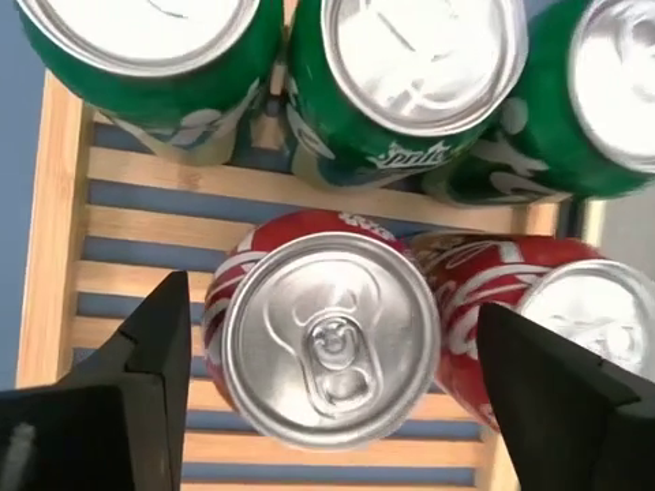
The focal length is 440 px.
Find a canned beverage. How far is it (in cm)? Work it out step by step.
Position in the image: (322, 321)
Opposite edges: (321, 212), (321, 448)
Apparent size = 448 - 212 = 236 px
Real size: about 5.1 cm
Depth = focal length * real size / apparent size = 440 * 5.1 / 236 = 9.5 cm
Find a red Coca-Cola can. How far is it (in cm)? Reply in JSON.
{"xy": [535, 273], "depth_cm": 10.8}
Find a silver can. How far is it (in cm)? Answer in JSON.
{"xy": [404, 67], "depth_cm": 9.6}
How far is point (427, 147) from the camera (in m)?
0.105
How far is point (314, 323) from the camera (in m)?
0.093
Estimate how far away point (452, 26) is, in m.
0.096
